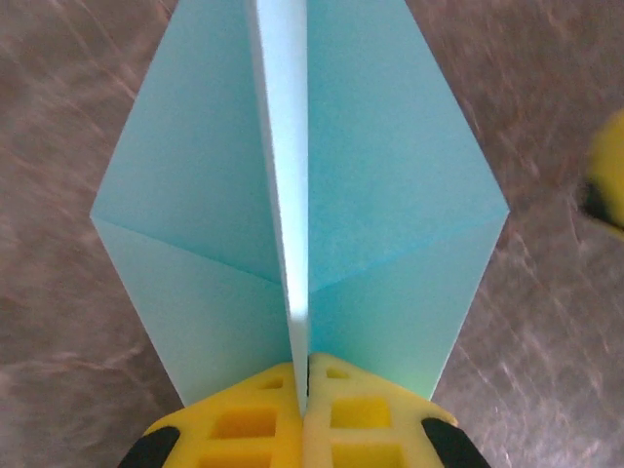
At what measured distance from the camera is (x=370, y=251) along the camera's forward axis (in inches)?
3.46

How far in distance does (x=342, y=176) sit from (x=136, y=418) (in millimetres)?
80

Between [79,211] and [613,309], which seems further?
[613,309]

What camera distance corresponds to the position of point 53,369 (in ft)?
0.304

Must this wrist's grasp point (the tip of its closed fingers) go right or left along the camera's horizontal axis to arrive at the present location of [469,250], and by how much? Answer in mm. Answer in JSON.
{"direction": "right", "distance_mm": 38}

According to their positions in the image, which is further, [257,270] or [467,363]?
[467,363]

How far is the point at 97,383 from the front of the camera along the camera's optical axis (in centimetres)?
9.5

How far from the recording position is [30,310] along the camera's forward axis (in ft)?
0.301

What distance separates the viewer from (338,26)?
8.6cm

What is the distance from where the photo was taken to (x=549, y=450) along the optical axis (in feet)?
0.406

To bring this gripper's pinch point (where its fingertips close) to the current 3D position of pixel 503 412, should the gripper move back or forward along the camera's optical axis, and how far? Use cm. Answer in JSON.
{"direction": "forward", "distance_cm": 2.6}

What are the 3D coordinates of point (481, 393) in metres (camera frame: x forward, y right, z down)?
(0.118, 0.054, 0.049)

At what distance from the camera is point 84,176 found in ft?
0.309

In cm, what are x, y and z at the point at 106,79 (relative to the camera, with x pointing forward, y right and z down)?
(9.5, -5.0, -3.9)

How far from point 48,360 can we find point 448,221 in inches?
4.03

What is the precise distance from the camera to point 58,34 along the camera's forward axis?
0.305 feet

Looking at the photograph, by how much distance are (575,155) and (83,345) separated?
15.7 centimetres

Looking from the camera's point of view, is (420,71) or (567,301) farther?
(567,301)

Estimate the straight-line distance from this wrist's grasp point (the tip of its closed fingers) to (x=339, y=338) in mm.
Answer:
13

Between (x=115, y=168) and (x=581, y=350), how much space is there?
0.152m

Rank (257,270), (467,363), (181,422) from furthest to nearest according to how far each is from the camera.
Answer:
(467,363) → (257,270) → (181,422)

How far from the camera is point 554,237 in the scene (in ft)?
0.406

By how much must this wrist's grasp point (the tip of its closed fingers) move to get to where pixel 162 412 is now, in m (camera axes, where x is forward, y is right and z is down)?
(0.005, -0.039, 0.011)

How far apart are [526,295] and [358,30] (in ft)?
0.311

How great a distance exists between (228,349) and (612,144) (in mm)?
84

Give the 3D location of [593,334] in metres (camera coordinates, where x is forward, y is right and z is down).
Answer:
(0.127, 0.096, 0.034)

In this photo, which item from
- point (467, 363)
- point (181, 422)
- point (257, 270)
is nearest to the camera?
point (181, 422)
